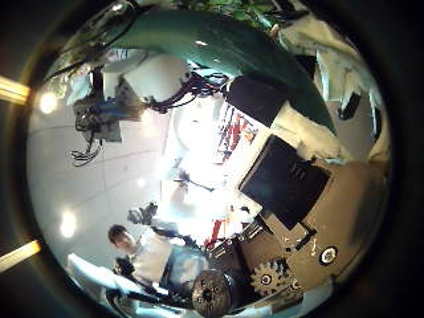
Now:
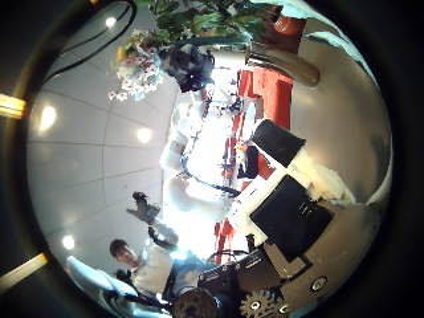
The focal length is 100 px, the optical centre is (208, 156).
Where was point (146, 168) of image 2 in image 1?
[147, 150]
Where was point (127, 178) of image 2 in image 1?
[128, 159]
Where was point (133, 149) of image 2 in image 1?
[134, 130]
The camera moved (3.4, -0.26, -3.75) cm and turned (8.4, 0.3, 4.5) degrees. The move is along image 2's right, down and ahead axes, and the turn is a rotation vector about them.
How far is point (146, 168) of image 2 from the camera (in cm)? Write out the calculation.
Match in image 1: (147, 150)
Lens distortion: too large to triangulate
Depth by eye ~ 237.0 cm
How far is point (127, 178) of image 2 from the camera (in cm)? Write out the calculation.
Match in image 1: (128, 159)
Lens distortion: too large to triangulate
Depth by eye ~ 174.9 cm
